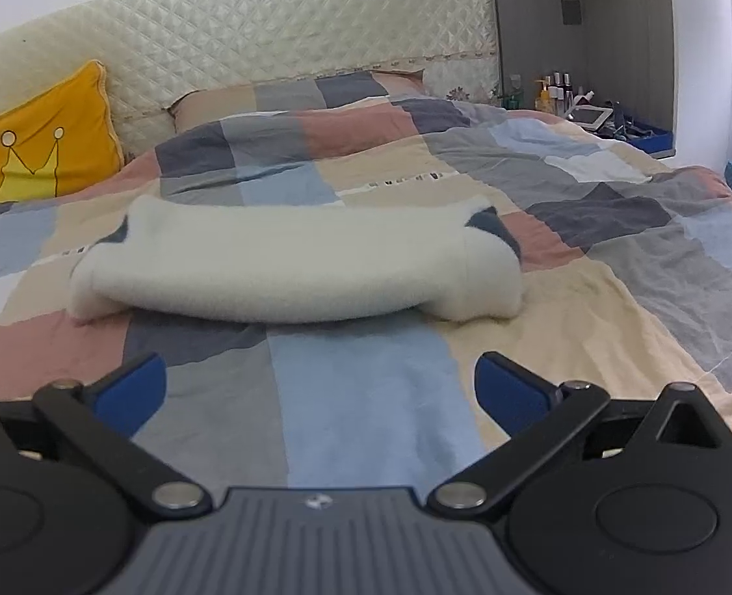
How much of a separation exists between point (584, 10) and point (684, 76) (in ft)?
1.517

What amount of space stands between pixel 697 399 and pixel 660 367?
313mm

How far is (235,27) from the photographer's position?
3.723 feet

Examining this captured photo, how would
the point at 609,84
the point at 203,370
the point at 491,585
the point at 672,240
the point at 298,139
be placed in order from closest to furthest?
the point at 491,585
the point at 203,370
the point at 672,240
the point at 298,139
the point at 609,84

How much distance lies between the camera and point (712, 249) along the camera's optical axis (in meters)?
0.462

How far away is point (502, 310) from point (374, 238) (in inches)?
5.92

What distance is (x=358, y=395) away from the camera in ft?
1.271

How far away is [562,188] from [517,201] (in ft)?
0.290

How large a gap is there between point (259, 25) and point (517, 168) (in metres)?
0.834

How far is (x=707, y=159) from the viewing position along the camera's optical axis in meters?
1.223

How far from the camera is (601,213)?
1.956 feet

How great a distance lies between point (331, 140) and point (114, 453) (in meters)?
0.982

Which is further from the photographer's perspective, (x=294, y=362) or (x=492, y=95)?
(x=492, y=95)

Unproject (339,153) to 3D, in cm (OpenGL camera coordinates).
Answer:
(-5.4, 30.3, -98.3)

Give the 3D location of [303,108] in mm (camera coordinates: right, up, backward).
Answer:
(-150, 461, -1102)

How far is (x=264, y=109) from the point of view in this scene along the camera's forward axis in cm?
109.5

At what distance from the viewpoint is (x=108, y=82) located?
1.095m

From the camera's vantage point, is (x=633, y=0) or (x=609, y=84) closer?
(x=633, y=0)

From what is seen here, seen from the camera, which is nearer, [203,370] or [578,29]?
[203,370]

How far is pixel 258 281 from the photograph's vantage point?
1.516ft

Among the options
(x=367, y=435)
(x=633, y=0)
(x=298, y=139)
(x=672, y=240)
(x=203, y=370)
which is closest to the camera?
(x=367, y=435)

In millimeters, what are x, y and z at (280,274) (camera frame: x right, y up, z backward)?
(-83, 22, -463)

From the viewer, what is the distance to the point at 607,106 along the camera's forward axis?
4.202 feet
